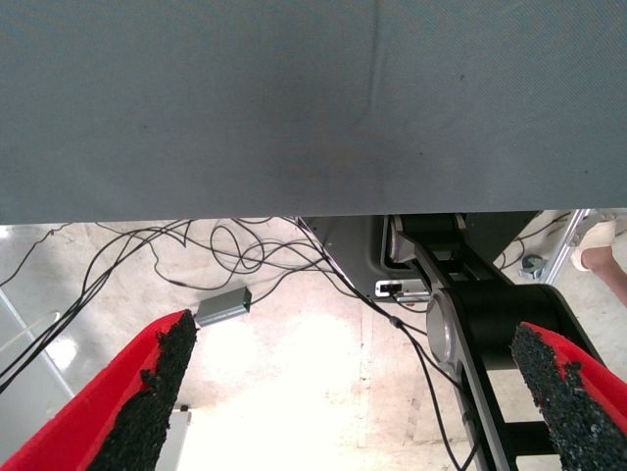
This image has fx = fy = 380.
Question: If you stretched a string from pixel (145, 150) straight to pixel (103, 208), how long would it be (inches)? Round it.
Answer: About 2 in apart.

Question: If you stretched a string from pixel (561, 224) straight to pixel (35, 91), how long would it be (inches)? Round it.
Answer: About 55 in apart.

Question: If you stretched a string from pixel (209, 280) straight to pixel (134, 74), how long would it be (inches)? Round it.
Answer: About 48 in apart.

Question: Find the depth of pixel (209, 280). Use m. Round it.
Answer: Approximately 1.36 m.

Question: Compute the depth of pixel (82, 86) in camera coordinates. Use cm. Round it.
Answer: Somewhere near 20 cm.

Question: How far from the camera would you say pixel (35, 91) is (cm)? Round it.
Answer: Pixel (35, 91) sits about 20 cm away.

